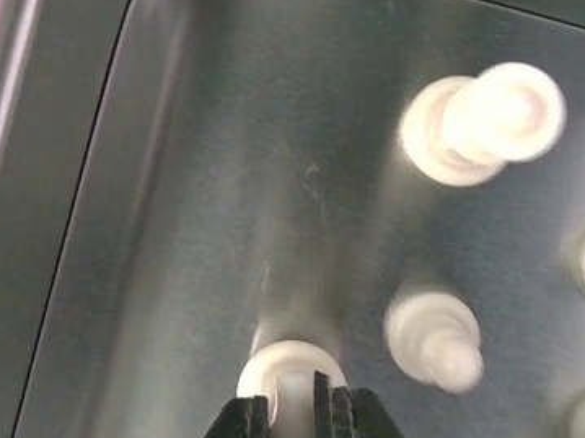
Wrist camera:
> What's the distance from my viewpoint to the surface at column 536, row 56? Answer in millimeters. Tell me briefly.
It's about 126mm away.
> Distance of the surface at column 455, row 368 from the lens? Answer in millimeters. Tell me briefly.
The depth is 115mm.
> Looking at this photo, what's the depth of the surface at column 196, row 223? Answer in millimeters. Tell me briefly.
Approximately 129mm.
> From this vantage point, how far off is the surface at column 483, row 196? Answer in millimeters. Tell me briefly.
Approximately 128mm.
